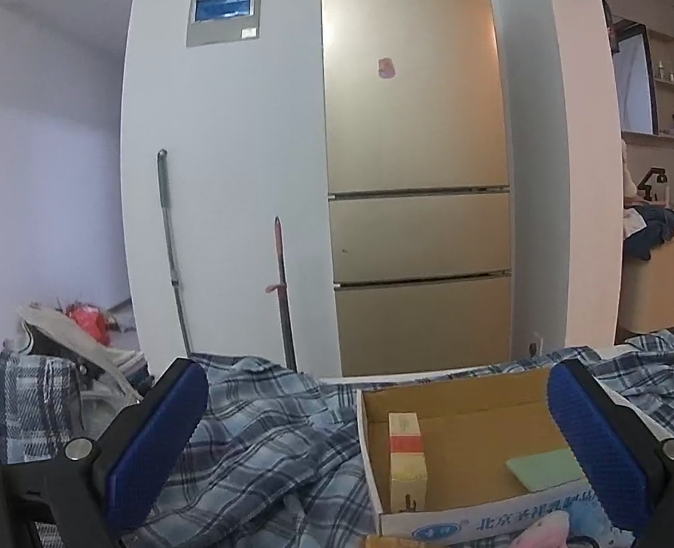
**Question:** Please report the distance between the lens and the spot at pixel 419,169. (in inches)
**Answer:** 42

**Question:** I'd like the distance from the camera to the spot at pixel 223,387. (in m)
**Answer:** 0.41

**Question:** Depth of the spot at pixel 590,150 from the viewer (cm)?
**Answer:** 111

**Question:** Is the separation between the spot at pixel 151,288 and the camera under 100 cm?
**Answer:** no

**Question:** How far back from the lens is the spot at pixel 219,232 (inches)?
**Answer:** 64

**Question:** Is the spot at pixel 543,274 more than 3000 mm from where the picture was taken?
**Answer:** no

